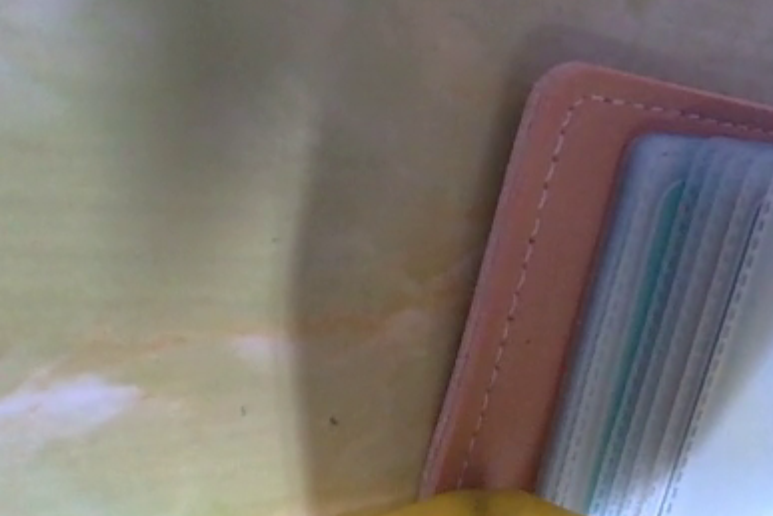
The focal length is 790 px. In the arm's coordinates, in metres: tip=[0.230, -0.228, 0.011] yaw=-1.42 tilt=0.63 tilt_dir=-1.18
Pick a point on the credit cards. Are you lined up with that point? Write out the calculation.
Credit cards: at (656, 307)
Going straight down, the gripper lands at: (480, 483)
Gap right in the picture ~ 0.017 m
Gap up in the picture ~ 0.023 m
Picture right, in the arm's axes = (cos(yaw), sin(yaw)) = (cos(-1.42), sin(-1.42)) = (0.150, -0.989)
Picture up, in the arm's axes = (-sin(yaw), cos(yaw)) = (0.989, 0.150)
Move = gap right * picture right + gap up * picture up = 0.017 * (0.150, -0.989) + 0.023 * (0.989, 0.150) = (0.025, -0.013) m
Target = tip + move = (0.230, -0.228) + (0.025, -0.013) = (0.255, -0.241) m
Distance to move = sqrt(0.025**2 + (-0.013)**2) = 0.028 m
Lined up (within 0.02 m)? 0.028 >= 0.02, so no
